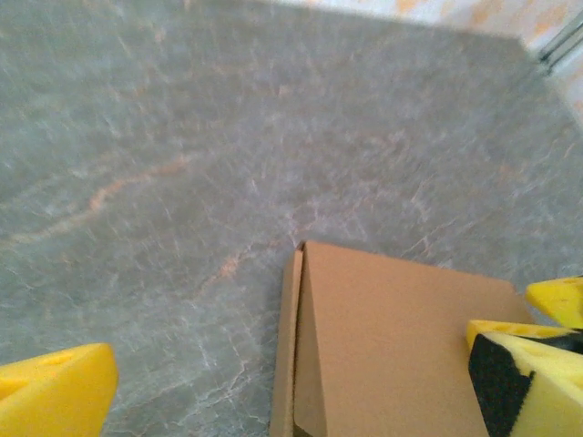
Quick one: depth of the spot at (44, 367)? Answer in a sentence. I'd say 3.0in.
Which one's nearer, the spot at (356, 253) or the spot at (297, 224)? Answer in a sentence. Pretty sure it's the spot at (356, 253).
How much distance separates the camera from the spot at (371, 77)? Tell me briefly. Around 17.4in.
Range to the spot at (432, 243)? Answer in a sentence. It's 14.0in away.
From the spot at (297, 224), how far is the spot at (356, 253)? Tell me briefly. 2.6in or so.
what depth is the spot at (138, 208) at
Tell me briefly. About 11.1in.
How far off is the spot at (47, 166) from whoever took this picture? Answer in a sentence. The spot at (47, 166) sits about 10.8in away.
